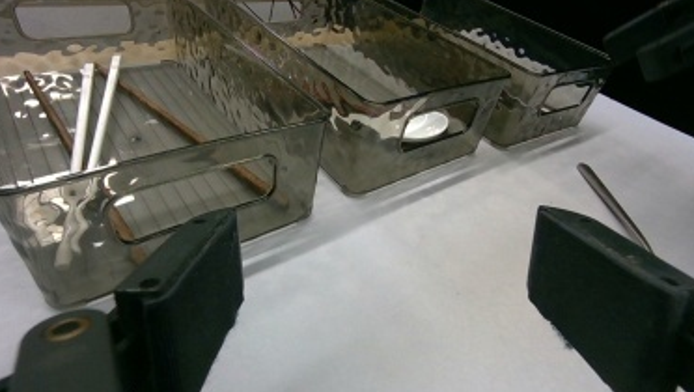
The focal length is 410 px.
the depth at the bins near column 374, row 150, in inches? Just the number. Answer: 11
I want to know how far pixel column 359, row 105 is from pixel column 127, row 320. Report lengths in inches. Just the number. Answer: 8
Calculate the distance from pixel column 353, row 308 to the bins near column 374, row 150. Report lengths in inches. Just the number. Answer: 4
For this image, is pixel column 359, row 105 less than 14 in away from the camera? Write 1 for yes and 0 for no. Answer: 1
